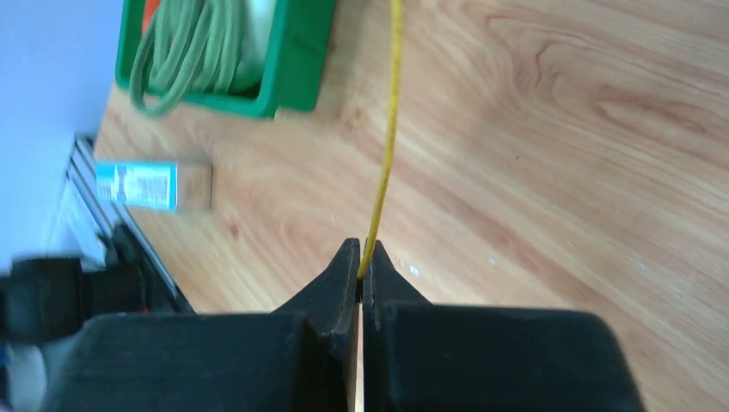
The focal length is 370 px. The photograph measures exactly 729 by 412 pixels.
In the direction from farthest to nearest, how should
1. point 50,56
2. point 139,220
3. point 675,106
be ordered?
point 50,56 → point 139,220 → point 675,106

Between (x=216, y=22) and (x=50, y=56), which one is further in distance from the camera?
(x=50, y=56)

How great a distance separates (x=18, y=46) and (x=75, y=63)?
6.2 centimetres

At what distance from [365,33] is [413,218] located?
0.485 feet

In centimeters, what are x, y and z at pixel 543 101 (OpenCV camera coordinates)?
(10.6, -5.9, 21.2)

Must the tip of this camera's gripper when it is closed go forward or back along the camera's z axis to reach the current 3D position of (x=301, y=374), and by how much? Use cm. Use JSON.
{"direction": "back", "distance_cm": 11.1}

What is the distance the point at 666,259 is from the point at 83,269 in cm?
50.7

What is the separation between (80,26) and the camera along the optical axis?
516 mm

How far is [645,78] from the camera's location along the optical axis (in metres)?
0.19

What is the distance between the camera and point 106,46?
551mm

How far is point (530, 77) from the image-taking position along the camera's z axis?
216 millimetres

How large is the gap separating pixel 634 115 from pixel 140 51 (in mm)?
397

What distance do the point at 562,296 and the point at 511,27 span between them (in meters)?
0.16

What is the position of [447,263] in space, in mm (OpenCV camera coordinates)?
(57, 40, 244)

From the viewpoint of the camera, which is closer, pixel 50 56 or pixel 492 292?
pixel 492 292

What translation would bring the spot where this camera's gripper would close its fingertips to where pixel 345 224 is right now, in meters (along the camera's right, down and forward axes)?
(-0.006, -0.002, 0.142)

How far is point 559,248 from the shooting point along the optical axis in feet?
0.68

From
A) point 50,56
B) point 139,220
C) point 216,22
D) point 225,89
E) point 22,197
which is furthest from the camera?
point 22,197

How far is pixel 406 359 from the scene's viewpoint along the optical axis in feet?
0.10

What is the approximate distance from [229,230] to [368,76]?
0.21 m

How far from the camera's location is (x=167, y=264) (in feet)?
1.44

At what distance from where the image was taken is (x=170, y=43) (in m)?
0.28

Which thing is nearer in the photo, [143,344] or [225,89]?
[143,344]

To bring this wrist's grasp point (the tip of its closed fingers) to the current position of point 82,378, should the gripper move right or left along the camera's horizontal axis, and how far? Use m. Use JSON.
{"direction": "left", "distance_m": 0.017}

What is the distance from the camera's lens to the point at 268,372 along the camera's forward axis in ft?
0.10

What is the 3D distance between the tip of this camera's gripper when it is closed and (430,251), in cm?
11.6

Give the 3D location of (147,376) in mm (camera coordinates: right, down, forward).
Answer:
(-18, 15, 31)
